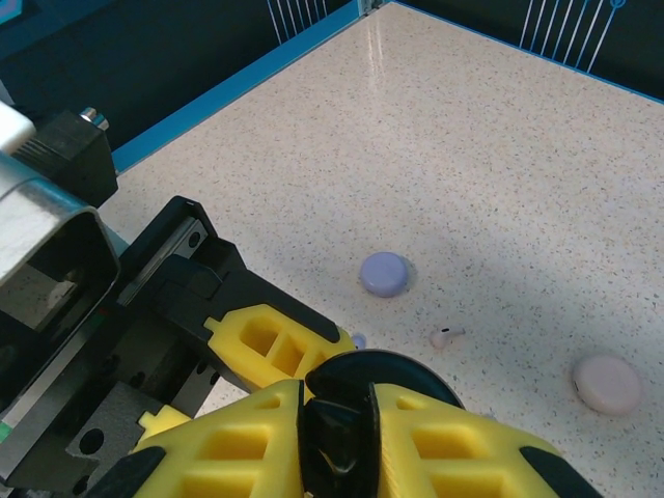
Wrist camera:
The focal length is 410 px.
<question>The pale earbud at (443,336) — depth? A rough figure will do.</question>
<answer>381 mm</answer>
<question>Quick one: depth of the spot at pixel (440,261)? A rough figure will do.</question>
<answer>437 mm</answer>
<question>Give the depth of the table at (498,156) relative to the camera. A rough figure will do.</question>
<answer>504 mm</answer>
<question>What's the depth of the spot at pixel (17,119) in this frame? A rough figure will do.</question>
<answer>79 mm</answer>
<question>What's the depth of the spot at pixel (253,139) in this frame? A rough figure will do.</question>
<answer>596 mm</answer>
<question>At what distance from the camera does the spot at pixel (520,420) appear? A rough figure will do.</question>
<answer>342 mm</answer>
